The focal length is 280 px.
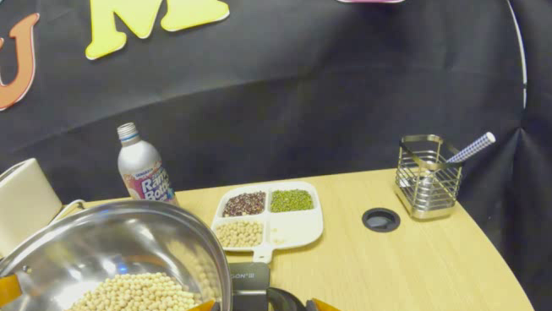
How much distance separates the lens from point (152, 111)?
58.1 cm

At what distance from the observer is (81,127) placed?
57.5cm

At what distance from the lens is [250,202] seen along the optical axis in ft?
1.403

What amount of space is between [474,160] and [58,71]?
43.88 inches

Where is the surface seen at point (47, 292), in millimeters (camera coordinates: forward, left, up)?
(177, 248, -154)

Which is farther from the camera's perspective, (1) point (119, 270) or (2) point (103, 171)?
(2) point (103, 171)

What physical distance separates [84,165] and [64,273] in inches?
20.25

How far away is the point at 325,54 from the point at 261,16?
0.160 meters

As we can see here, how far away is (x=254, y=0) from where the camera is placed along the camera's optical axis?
1.599 feet

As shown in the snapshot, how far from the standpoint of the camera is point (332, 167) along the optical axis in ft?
2.052

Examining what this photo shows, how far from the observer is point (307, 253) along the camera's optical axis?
306mm

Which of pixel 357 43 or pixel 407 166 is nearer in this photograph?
pixel 407 166

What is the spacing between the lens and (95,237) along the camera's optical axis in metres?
0.232

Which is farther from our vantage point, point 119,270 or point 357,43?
point 357,43

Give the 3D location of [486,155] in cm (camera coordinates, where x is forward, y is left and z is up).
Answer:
(56.7, -56.2, 3.4)

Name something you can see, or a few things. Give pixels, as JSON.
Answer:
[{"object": "wire holder", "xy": [429, 176]}]

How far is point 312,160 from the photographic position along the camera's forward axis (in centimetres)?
62.0

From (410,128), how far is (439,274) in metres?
0.420
